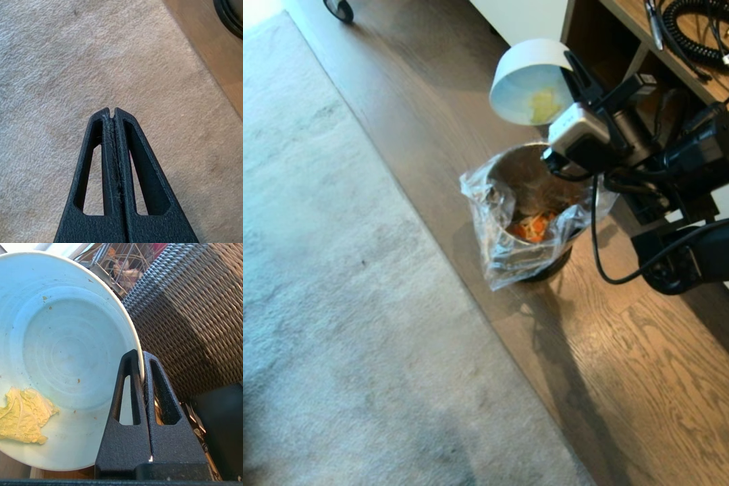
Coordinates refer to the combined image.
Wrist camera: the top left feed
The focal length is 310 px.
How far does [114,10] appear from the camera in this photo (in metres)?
0.72

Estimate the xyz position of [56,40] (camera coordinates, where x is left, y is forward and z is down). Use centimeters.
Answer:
(14.6, 69.0, -17.9)

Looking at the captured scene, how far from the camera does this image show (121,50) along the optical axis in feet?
2.31

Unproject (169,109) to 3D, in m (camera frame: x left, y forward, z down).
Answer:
(-0.100, 0.697, -0.025)

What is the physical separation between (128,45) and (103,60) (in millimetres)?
66

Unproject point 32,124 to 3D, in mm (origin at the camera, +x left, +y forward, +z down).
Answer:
(190, 653, 8)

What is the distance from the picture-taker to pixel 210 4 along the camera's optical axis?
755 mm

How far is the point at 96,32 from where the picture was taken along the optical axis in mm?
705

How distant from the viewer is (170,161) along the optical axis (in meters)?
0.68

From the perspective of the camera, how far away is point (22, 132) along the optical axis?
64.8 centimetres

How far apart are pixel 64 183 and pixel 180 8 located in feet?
1.54

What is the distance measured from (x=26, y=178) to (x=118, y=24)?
39.2cm

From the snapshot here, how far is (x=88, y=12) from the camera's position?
71.0 cm

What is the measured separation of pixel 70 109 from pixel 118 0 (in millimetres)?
273

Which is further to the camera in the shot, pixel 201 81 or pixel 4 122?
pixel 201 81

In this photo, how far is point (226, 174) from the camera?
2.264 feet

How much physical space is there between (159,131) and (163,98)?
75 mm

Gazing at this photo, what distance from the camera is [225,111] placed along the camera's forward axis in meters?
0.71

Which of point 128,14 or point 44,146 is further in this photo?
point 128,14

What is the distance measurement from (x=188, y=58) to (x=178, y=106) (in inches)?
4.39
